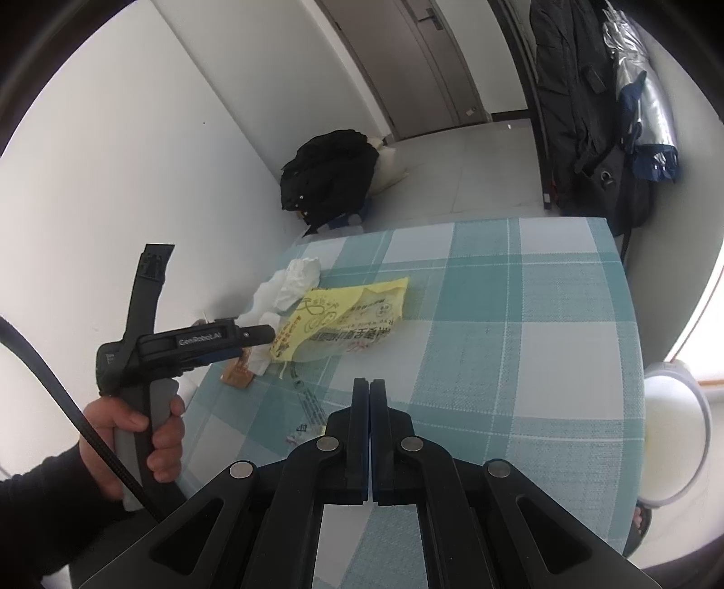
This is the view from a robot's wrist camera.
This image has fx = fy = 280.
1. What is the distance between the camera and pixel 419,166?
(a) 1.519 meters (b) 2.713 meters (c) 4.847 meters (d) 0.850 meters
a
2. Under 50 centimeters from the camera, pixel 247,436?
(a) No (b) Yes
b
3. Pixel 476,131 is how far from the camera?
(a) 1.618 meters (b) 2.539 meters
a
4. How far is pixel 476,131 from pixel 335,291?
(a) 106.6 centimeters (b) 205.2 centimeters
b
